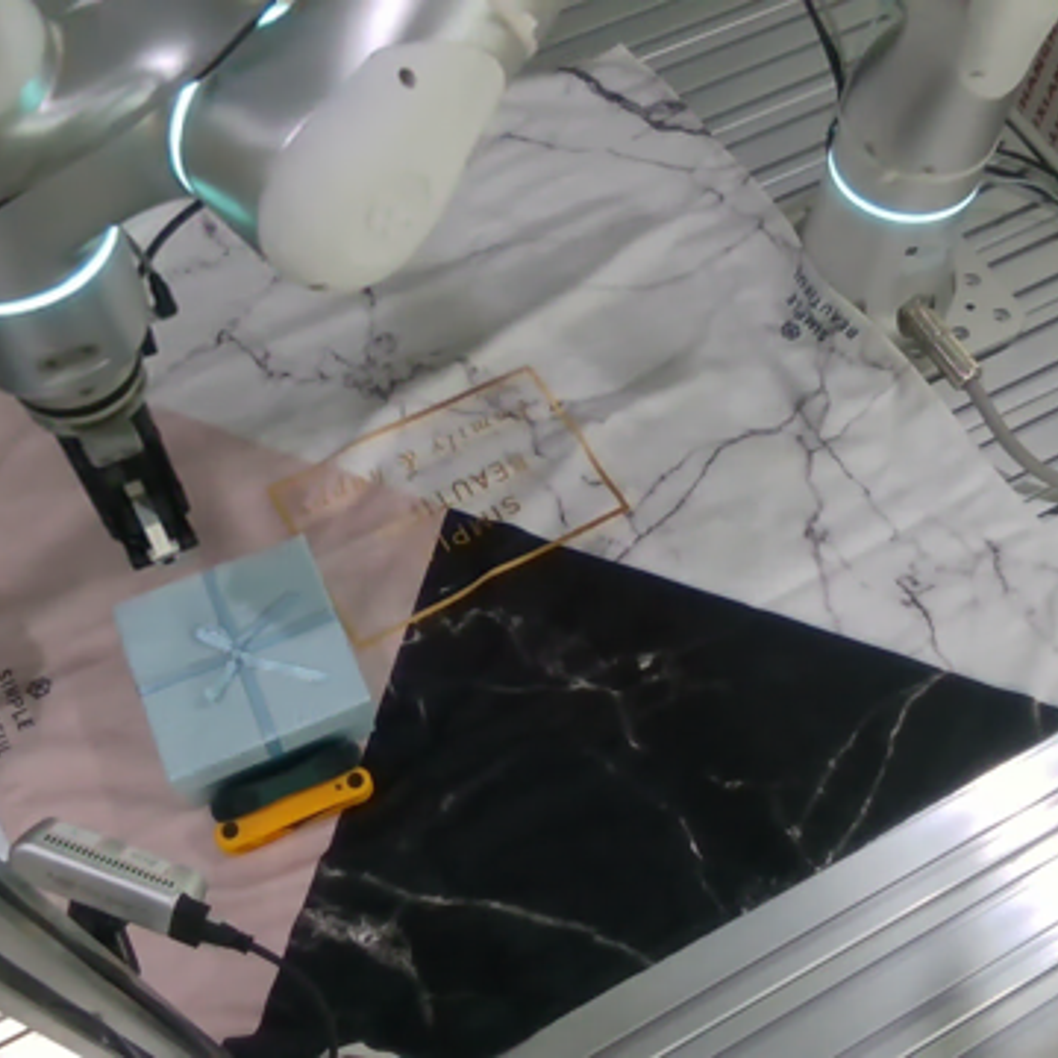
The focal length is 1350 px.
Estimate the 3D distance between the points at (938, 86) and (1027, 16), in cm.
8.4
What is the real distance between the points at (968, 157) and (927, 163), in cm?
3.2
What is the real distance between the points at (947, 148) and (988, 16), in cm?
13.7
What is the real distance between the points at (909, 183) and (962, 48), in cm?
13.7
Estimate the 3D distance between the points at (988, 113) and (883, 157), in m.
0.083
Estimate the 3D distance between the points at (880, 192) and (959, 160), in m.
0.066
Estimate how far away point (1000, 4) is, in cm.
87.6
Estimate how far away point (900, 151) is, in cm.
102.4
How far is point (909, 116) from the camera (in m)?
0.996
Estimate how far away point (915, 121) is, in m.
0.997
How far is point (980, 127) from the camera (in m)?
1.002
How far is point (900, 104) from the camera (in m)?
0.994
